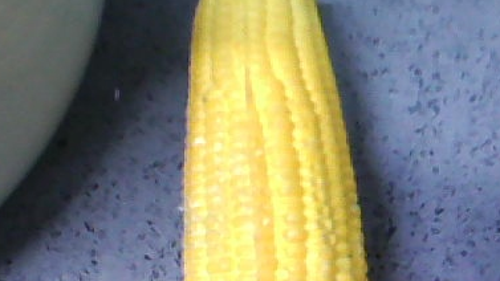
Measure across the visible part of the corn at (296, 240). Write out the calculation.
Physical size ≈ 4.8 cm
Edges: (184, 253), (361, 234)
Size in the image = √((361 − 184)² + (253 − 234)²) = 178 px
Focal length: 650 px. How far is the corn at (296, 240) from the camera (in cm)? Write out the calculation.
Distance from the camera = focal length × physical size ÷ size in the image = 650 × 4.8 ÷ 178 = 17.5 cm
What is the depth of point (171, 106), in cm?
22.2
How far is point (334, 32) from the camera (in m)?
0.226
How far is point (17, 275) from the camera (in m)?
0.209
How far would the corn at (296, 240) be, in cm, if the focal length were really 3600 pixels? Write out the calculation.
Distance from the camera = focal length × physical size ÷ size in the image = 3600 × 4.8 ÷ 178 = 97.1 cm
